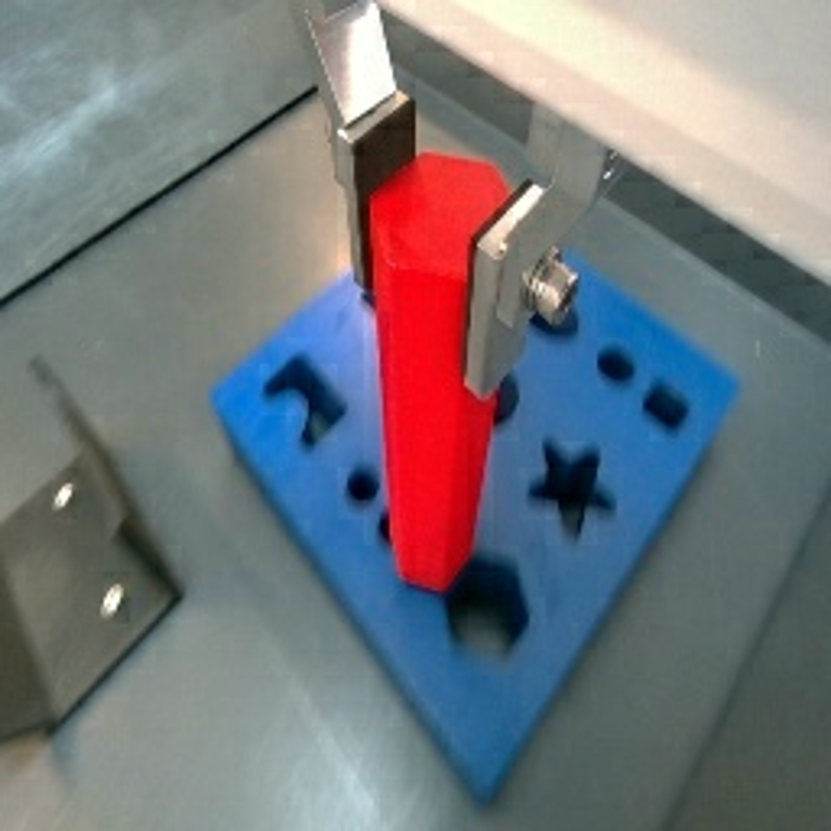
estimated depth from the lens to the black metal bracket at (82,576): 31 centimeters
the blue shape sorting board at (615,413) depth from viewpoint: 29 centimeters
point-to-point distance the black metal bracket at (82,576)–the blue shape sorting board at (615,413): 33 centimeters
